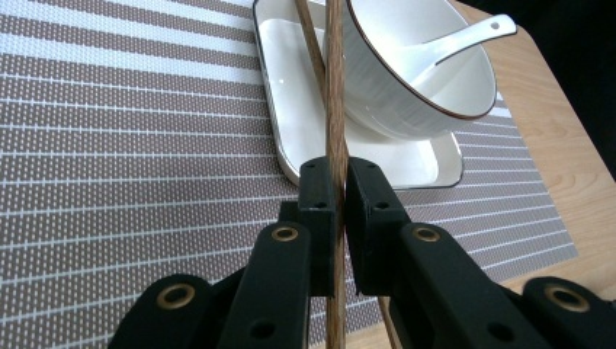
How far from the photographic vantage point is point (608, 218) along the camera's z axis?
353 millimetres

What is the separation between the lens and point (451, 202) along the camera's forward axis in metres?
0.239

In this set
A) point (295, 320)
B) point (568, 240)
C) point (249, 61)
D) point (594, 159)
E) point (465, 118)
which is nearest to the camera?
point (295, 320)

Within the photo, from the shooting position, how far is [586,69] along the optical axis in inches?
39.61

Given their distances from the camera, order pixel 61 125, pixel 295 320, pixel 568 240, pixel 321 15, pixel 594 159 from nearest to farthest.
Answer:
pixel 295 320 → pixel 61 125 → pixel 321 15 → pixel 568 240 → pixel 594 159

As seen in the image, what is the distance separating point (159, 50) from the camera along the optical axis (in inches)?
6.97

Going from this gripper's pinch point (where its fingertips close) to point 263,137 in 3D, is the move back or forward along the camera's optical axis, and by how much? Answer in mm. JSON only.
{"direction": "forward", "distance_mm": 72}

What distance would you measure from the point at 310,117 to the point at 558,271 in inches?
10.02

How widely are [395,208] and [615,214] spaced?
17.46 inches

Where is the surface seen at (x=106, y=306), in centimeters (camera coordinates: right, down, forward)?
(-7.9, 5.1, 12.2)

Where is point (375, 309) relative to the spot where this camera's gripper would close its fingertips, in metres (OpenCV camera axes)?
(0.028, 0.067, 0.061)

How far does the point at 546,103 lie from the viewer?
0.401m

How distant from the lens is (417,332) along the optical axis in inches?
2.59

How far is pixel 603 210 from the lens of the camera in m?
0.355

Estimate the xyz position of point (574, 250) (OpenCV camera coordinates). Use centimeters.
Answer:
(25.0, 7.1, 29.4)

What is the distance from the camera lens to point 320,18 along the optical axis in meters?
0.240

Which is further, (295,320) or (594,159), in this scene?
(594,159)

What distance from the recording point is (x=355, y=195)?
9.0 centimetres

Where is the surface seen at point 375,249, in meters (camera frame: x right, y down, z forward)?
(0.017, 0.019, 0.079)

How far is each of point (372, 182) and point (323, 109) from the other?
0.131 m

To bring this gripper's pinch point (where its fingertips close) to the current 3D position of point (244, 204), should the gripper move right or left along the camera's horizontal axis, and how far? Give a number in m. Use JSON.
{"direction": "left", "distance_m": 0.042}

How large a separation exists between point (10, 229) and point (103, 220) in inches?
1.16

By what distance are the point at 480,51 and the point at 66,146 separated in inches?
9.72

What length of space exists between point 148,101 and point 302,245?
0.444ft

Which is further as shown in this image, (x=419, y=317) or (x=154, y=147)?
(x=154, y=147)

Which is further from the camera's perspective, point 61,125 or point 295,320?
point 61,125

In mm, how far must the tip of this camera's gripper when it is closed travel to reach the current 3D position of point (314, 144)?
89
